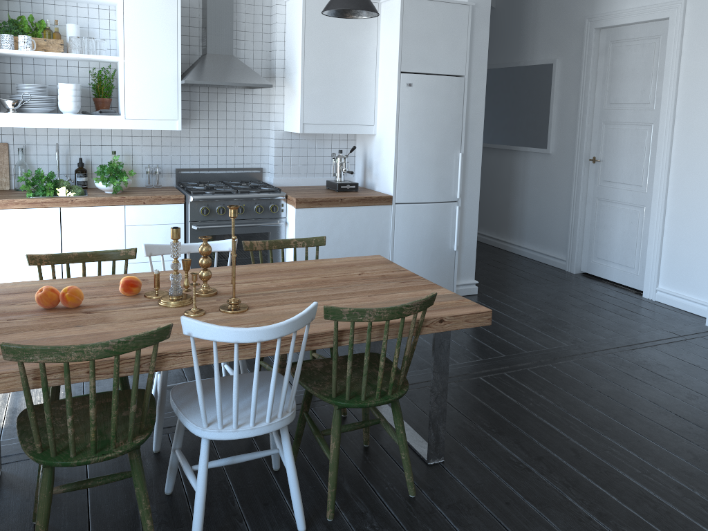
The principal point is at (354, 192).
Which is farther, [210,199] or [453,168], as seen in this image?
[453,168]

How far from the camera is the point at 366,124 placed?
15.9 ft

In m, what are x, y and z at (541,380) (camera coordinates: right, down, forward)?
(1.08, 1.08, 3.50)

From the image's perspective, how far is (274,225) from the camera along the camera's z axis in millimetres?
4421

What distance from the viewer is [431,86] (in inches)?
183

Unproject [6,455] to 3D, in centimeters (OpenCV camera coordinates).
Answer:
(-147, 111, 258)

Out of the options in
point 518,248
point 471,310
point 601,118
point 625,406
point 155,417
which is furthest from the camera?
point 518,248

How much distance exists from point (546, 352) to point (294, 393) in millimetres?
2323

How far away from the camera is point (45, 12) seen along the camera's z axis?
4271 mm

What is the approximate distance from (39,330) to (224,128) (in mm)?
2969

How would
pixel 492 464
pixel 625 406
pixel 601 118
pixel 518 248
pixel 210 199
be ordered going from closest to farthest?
pixel 492 464
pixel 625 406
pixel 210 199
pixel 601 118
pixel 518 248

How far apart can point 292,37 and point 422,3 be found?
1025 mm

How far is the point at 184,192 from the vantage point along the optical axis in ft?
14.4

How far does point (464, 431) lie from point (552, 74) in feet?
14.1

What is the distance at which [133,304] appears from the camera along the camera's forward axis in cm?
241

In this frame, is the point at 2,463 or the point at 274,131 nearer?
the point at 2,463

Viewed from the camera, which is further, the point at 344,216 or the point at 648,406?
the point at 344,216

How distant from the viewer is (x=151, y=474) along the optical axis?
249 cm

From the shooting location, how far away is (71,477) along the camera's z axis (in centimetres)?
245

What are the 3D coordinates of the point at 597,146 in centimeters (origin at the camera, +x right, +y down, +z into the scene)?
(231, -44, 578)

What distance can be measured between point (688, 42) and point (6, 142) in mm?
5200

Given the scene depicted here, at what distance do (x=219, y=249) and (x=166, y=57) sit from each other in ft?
6.03

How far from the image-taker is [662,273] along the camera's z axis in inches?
201
